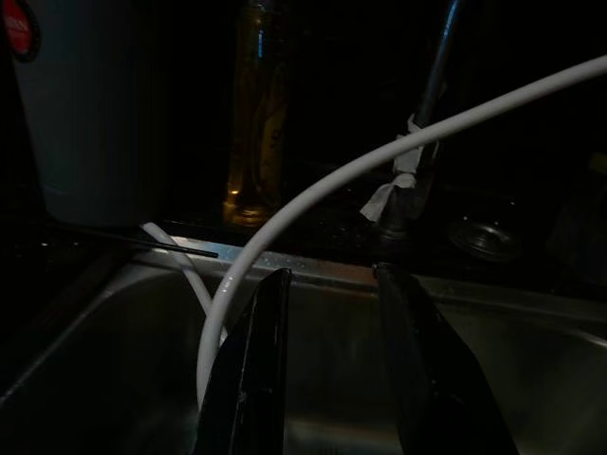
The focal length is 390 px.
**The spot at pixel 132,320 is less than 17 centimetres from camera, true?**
No

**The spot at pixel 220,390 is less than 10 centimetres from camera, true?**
Yes

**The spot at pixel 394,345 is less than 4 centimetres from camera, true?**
No

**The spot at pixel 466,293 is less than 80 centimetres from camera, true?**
Yes

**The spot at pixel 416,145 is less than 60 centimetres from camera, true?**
Yes

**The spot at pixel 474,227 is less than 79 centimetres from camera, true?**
Yes

